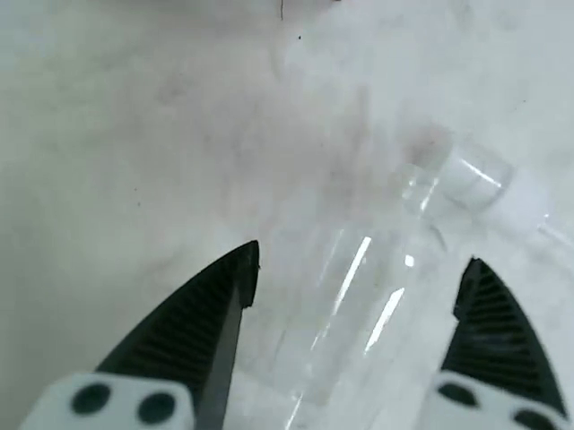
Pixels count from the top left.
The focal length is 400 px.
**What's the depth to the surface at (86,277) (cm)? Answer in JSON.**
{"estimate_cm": 16.7}

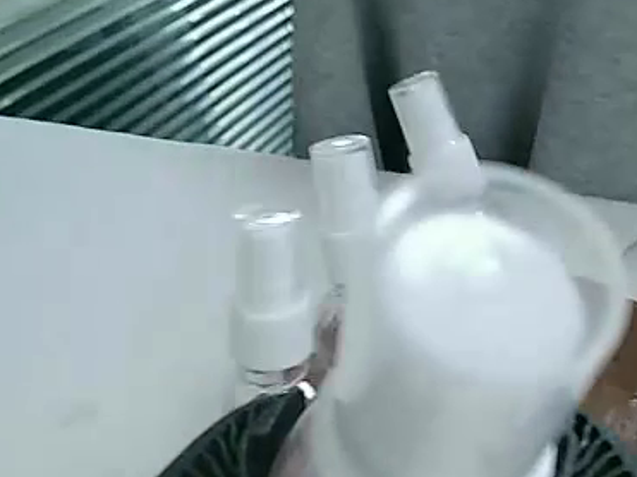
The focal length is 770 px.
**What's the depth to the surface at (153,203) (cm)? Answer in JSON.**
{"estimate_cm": 54.7}

